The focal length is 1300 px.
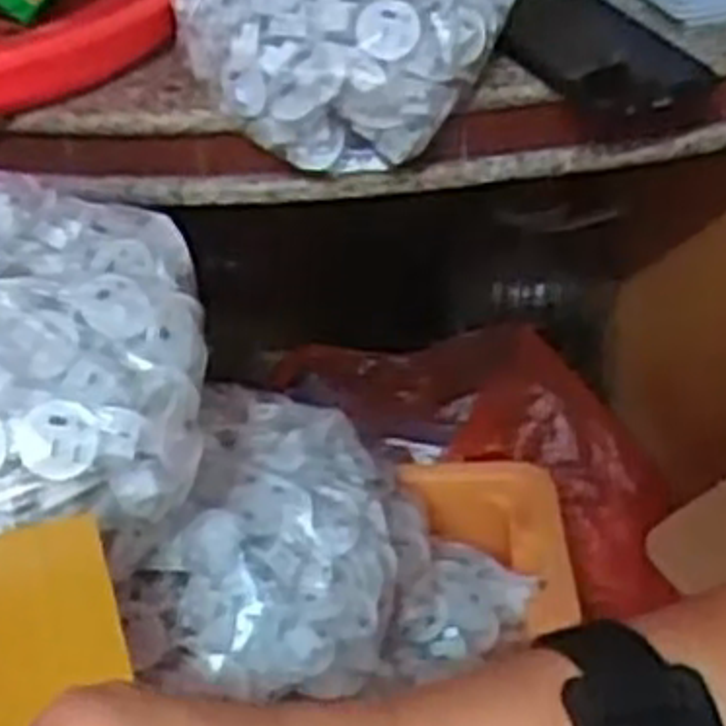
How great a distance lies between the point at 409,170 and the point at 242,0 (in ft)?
0.446

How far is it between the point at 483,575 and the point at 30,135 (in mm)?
387

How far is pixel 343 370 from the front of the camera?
1.133 meters

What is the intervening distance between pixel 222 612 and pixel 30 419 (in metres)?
0.163

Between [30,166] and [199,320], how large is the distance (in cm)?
22.6

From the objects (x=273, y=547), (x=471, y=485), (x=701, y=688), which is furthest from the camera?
(x=471, y=485)

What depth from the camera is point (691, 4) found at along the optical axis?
0.789 metres

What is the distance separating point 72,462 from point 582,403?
0.584 meters

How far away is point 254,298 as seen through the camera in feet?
4.104

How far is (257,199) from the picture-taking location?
759 millimetres

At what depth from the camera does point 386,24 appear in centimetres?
66.6

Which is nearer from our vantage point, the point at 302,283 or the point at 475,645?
the point at 475,645

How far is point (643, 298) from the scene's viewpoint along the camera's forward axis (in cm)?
111.3

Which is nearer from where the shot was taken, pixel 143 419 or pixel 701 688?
pixel 701 688

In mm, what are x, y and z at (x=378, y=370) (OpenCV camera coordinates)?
(13, 6, 1130)

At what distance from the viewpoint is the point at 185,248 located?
0.641m

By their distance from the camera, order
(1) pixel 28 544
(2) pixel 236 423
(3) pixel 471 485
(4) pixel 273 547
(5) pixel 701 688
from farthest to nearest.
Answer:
1. (3) pixel 471 485
2. (2) pixel 236 423
3. (4) pixel 273 547
4. (1) pixel 28 544
5. (5) pixel 701 688

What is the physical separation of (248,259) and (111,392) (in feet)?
2.179

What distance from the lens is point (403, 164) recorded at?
731 millimetres

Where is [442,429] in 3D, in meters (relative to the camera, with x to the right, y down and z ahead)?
(0.066, 0.055, 1.105)

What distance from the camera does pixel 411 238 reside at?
1.184 meters

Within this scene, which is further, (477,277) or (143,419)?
(477,277)

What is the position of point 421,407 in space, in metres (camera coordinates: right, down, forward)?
(0.048, 0.037, 1.099)
